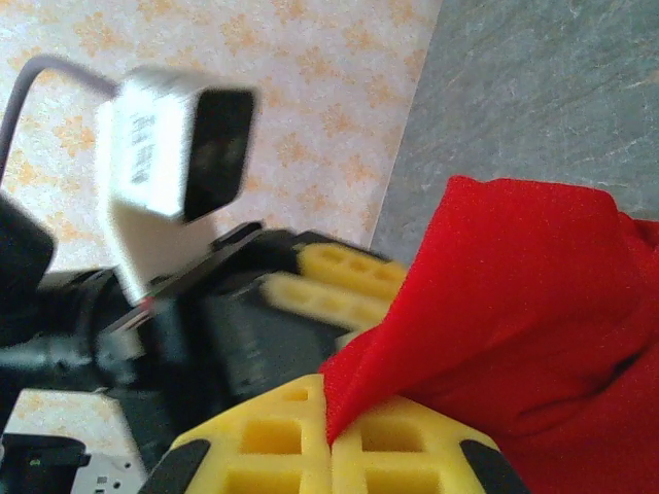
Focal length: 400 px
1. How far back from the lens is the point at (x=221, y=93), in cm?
11.8
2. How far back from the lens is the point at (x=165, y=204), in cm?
11.9
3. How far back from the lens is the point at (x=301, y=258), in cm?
15.6
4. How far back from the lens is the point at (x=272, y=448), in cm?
7.3
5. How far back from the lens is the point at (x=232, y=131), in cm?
12.8
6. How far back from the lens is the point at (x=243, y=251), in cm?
16.2
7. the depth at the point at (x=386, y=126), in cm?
72.5
